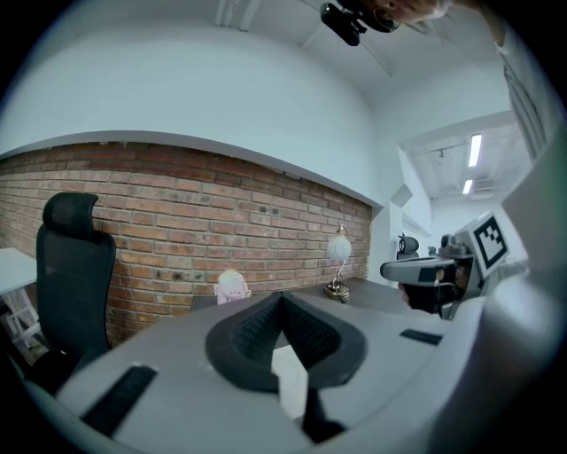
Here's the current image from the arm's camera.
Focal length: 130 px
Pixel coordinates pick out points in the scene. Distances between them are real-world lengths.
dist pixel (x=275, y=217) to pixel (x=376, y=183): 100 cm
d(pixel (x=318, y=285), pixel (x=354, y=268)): 44 cm
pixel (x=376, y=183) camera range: 104 cm
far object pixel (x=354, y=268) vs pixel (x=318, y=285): pixel (x=354, y=268)
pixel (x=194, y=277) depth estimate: 52 cm
